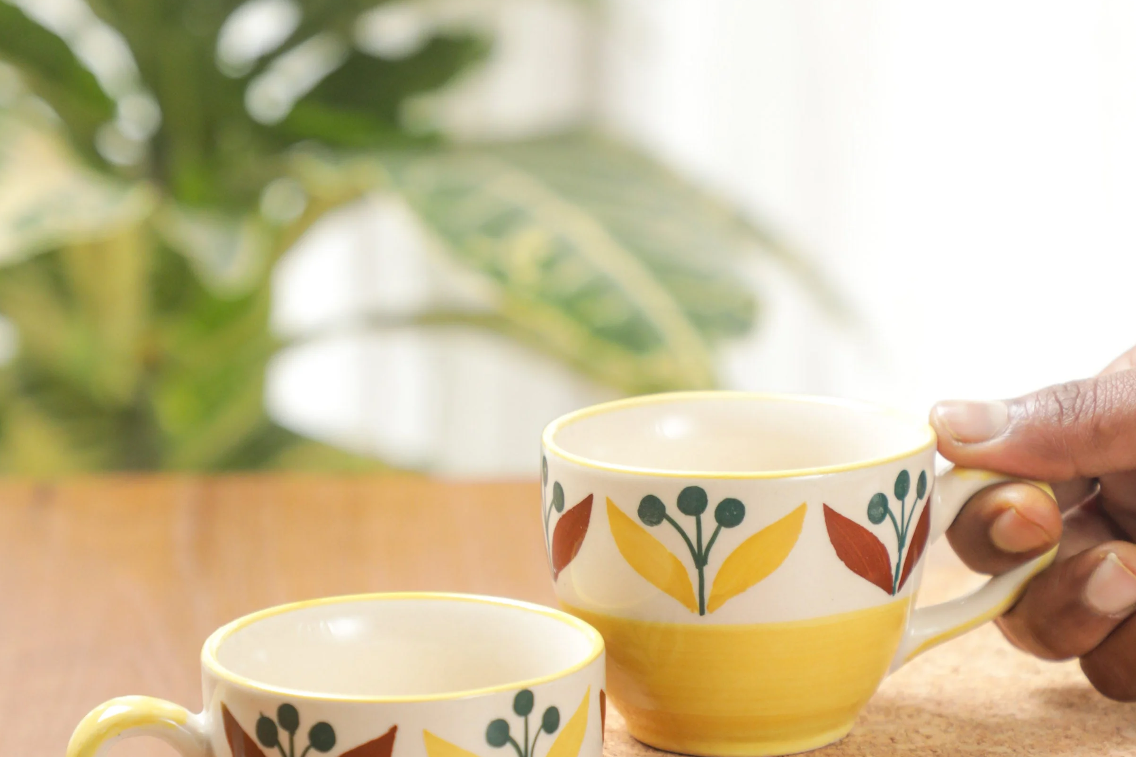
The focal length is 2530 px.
- How far away from the viewer does the yellow cup rim near (395,699) sit? Measure in mm. No need to be exact.
- Approximately 451 millimetres
- Report the depth value at the spot at (433,633). Measure in mm. No need to be exact.
- Approximately 507 millimetres
- I need the actual distance from the spot at (446,654) to the yellow cup rim near (395,699), not the on-screen one. Measure in mm. No need to be exact.
- Approximately 56 millimetres
- Under 1000 millimetres from the camera, the spot at (446,654)?
- Yes
